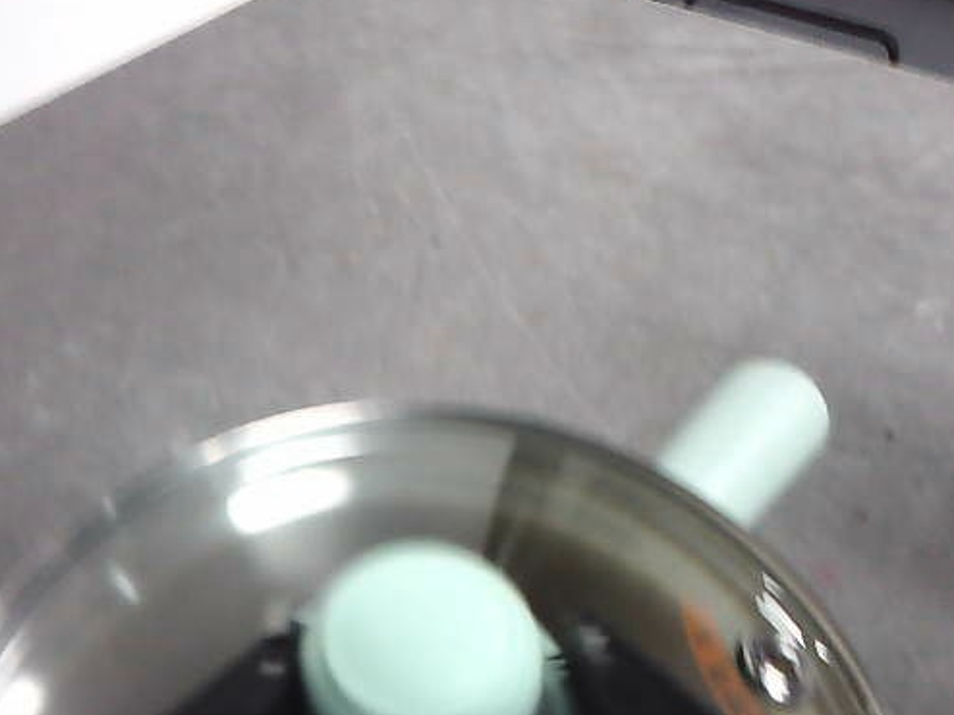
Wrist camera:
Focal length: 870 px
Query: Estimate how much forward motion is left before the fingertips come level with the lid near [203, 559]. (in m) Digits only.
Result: 0.052
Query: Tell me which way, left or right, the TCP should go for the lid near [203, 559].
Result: left
